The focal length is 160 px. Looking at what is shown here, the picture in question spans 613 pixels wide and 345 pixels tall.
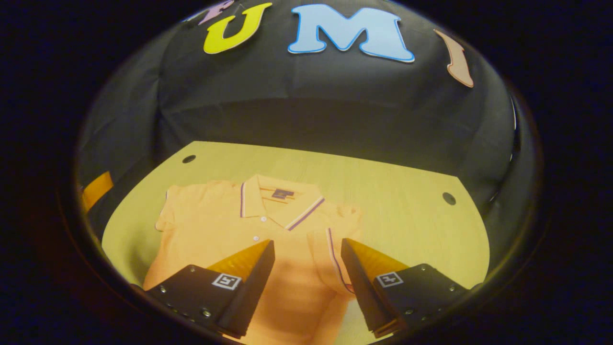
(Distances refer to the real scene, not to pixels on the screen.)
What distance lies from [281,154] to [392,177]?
0.327 m

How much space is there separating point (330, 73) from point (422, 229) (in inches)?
18.51

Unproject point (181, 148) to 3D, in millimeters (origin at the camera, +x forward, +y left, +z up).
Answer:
(594, 658, 168)

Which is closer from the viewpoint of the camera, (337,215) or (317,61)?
(337,215)

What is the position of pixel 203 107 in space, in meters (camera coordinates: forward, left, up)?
(0.448, 0.410, 0.311)

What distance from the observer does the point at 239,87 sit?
383mm

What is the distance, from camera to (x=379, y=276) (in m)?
0.069

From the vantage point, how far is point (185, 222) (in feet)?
0.740

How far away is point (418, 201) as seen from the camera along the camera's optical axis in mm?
292

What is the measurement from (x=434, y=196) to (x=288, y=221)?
37.5cm

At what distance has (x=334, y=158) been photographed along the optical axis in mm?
437

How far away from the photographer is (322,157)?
17.17 inches

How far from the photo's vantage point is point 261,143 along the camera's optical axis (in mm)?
489

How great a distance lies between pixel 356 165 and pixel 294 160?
0.558ft

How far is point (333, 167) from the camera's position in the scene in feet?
1.303

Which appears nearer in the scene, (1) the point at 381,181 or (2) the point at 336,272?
(2) the point at 336,272

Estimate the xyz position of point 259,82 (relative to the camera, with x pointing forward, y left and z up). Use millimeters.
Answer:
(363, 141, 321)

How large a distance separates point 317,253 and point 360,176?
24.4 centimetres

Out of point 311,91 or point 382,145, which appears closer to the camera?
point 311,91

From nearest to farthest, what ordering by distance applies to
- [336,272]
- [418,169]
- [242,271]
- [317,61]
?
[242,271]
[336,272]
[317,61]
[418,169]

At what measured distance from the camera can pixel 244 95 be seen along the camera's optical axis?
39.5cm

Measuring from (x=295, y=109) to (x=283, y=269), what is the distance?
16.74 inches

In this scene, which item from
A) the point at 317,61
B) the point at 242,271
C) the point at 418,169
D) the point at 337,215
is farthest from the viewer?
the point at 418,169
